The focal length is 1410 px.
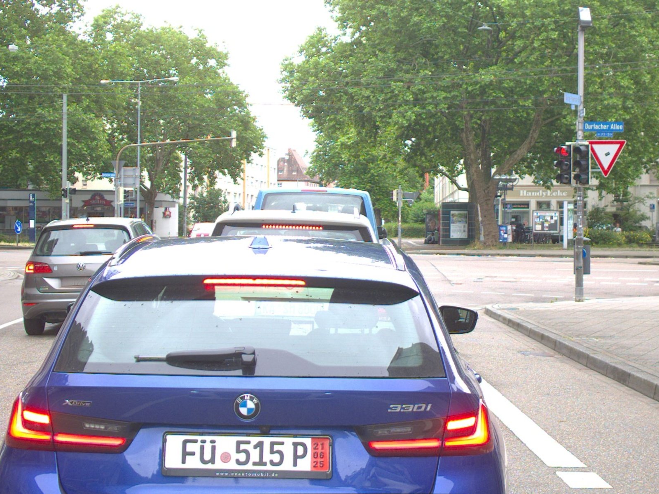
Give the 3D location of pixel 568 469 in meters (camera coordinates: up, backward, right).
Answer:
(-1.40, -8.97, 1.52)

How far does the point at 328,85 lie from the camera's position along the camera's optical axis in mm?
71328

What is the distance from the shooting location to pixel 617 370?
1462 centimetres

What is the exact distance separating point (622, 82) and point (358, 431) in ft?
212

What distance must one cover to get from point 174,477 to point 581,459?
17.9 feet

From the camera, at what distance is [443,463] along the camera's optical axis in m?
4.42

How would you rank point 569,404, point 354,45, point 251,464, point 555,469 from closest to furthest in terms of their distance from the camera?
1. point 251,464
2. point 555,469
3. point 569,404
4. point 354,45

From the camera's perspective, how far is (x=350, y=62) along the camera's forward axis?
7414 centimetres

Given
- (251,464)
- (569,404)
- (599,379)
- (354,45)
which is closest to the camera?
(251,464)

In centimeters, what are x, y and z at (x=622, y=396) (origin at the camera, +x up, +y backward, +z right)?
(-136, -1295, 270)

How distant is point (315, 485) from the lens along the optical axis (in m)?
4.35

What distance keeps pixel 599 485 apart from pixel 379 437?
14.2 feet

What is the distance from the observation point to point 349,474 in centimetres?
436

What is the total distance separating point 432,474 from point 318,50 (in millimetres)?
71396

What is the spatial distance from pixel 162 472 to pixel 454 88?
65.8 metres

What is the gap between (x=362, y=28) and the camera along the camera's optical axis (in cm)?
7328

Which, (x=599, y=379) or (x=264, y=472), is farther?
(x=599, y=379)

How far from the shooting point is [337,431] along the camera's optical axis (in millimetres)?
4330

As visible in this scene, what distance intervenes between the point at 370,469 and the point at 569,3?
64.0 metres

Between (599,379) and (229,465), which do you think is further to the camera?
(599,379)

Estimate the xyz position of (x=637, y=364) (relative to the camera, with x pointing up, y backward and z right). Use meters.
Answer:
(-1.21, -14.61, 3.19)

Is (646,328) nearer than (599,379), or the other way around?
(599,379)

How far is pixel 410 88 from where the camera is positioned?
224 feet
